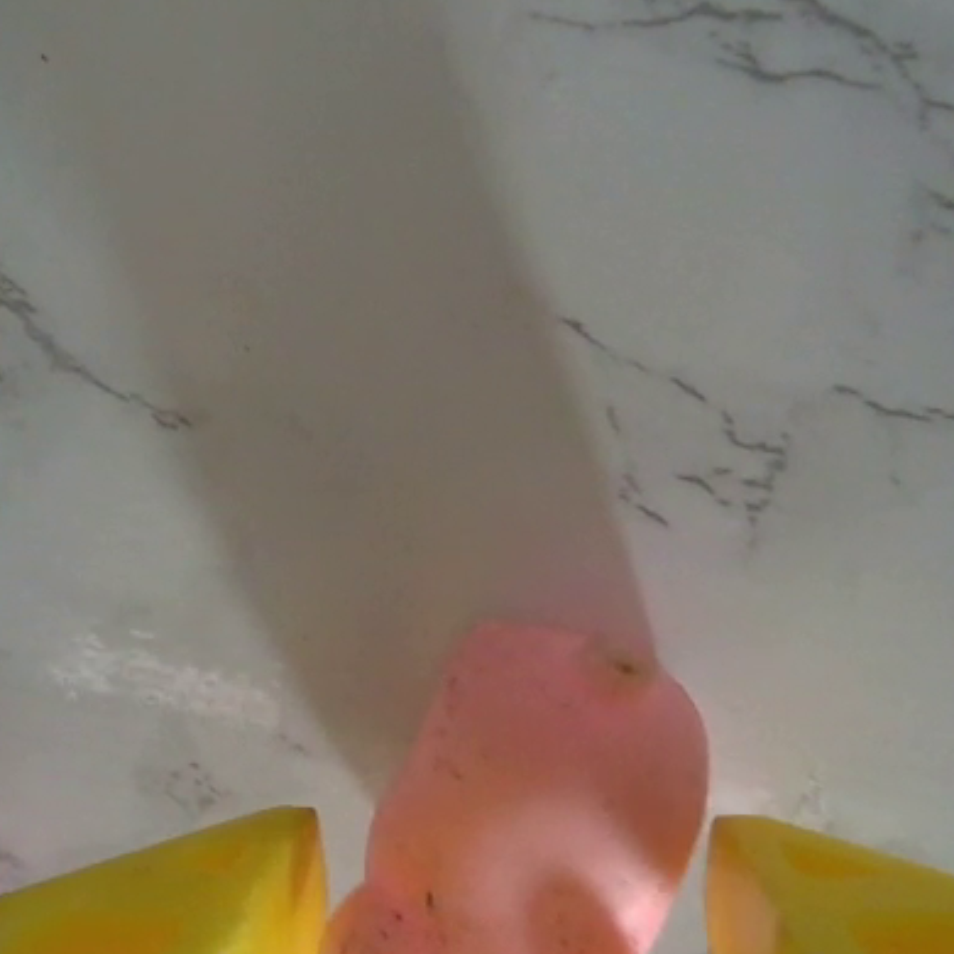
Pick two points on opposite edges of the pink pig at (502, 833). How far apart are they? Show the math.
Actual span ≈ 3.2 cm
Edge pixels: (378, 807), (685, 872)
Apparent span = √((685 - 378)² + (872 - 807)²) = 314 px
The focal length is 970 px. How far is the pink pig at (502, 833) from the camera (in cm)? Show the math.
Distance from the camera = focal length × actual span / apparent span = 970 × 3.2 / 314 = 9.9 cm
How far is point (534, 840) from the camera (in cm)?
9.2
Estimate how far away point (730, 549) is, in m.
0.10
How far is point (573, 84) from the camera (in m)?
0.09
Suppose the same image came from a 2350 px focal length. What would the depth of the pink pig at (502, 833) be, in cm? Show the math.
Distance from the camera = focal length × actual span / apparent span = 2350 × 3.2 / 314 = 23.9 cm
